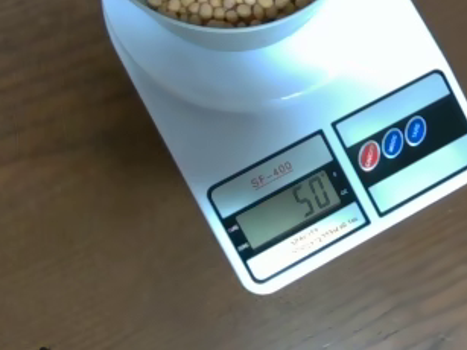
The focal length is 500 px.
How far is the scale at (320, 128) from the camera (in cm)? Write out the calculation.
True size ≈ 15.2 cm
Opposite edges: (165, 143), (416, 9)
Size in the image = sqrt((416 - 165)^2 + (143 - 9)^2) = 285 px
Depth = focal length * true size / size in the image = 500 * 15.2 / 285 = 26.7 cm
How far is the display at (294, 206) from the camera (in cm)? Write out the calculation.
True size ≈ 5.1 cm
Opposite edges: (244, 232), (332, 187)
Size in the image = sqrt((332 - 244)^2 + (232 - 187)^2) = 99 px
Depth = focal length * true size / size in the image = 500 * 5.1 / 99 = 25.8 cm
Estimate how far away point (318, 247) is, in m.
0.26
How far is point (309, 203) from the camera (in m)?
0.26
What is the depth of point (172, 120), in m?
0.25
